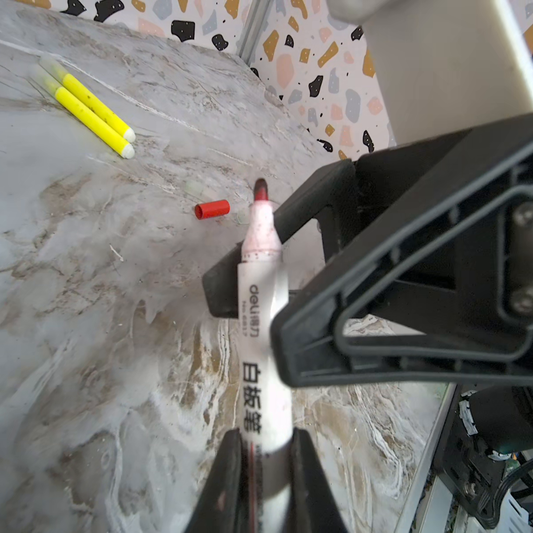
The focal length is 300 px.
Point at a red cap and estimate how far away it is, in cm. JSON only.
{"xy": [210, 209], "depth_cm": 33.0}
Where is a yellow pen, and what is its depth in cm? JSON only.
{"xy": [53, 67], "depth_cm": 34.1}
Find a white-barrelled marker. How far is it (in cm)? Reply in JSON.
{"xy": [266, 424], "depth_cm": 7.7}
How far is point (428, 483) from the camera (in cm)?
28.9
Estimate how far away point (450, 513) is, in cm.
28.0
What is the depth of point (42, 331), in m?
0.201
